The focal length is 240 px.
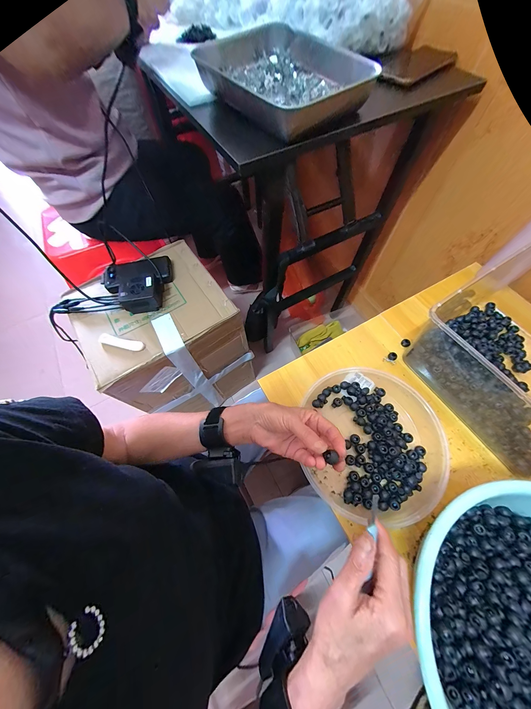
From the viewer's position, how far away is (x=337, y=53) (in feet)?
1.24

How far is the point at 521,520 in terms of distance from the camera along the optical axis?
321 mm

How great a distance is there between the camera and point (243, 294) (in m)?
1.16

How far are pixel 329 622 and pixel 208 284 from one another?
0.58m

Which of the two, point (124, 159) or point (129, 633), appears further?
point (124, 159)

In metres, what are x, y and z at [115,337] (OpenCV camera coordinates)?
(-0.319, -0.037, 0.504)

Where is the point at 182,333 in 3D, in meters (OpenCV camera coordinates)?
(-0.183, -0.046, 0.523)

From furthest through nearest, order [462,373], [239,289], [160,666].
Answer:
[239,289]
[462,373]
[160,666]

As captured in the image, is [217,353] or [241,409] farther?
[217,353]

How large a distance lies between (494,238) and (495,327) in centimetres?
22.2

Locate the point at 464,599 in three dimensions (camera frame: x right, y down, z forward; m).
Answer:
(0.235, 0.288, 0.280)

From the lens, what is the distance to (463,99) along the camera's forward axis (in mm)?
458

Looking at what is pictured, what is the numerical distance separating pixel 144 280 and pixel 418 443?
618 millimetres

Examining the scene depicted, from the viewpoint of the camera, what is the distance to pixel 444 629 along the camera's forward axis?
267mm

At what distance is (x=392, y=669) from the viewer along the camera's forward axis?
2.116 ft

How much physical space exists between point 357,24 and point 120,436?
0.83m

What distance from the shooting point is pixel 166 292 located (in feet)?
1.85

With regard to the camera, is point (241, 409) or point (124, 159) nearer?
point (241, 409)

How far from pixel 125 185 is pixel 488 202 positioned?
84.9 centimetres

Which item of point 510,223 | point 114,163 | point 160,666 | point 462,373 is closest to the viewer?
point 160,666

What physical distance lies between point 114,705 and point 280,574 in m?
0.23

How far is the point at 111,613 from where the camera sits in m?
0.23

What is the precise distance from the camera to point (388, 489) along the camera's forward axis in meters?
0.36
